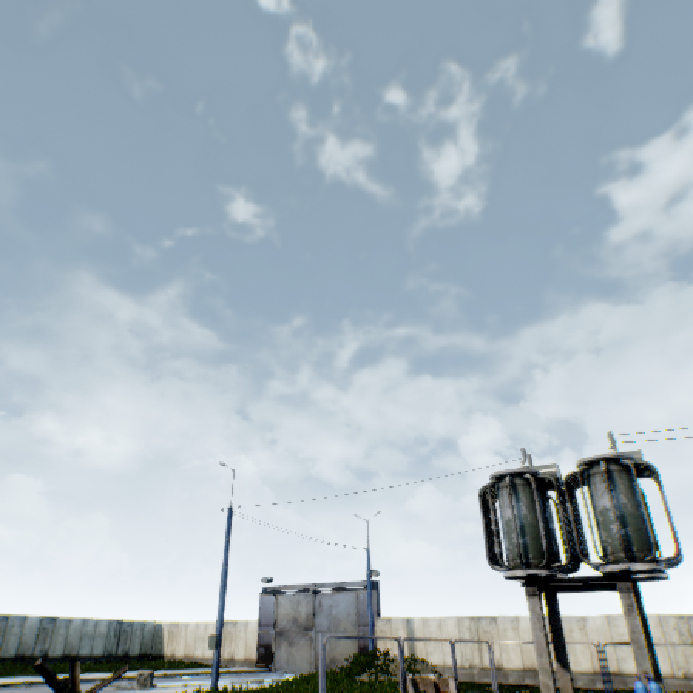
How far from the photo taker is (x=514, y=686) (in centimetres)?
2730

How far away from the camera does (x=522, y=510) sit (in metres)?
13.8

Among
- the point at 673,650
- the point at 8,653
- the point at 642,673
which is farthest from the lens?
the point at 8,653

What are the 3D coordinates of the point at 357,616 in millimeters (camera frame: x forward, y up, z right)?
(34238, -20197, 729)

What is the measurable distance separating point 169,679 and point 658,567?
1087 inches

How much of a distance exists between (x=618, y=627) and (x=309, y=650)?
21.1 meters

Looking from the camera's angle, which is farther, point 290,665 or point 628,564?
point 290,665

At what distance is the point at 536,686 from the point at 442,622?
20.3ft

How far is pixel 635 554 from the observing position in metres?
12.0

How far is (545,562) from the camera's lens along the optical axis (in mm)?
12742

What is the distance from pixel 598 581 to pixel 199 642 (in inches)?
1560

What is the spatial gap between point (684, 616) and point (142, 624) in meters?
41.4

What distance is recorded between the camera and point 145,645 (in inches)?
1620

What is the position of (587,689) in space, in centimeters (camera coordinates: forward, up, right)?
(2624, -1930, 1328)

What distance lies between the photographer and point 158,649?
42.0 metres

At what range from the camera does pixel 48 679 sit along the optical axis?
9.32m

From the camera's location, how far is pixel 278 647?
36.3 meters

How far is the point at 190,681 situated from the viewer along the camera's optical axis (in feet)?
85.4

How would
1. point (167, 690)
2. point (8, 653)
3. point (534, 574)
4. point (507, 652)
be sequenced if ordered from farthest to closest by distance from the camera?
point (8, 653), point (507, 652), point (167, 690), point (534, 574)

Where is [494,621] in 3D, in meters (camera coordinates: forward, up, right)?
(29.68, -17.51, 9.18)

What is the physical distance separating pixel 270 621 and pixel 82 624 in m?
15.8

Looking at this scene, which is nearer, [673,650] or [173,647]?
[673,650]

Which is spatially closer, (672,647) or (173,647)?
(672,647)
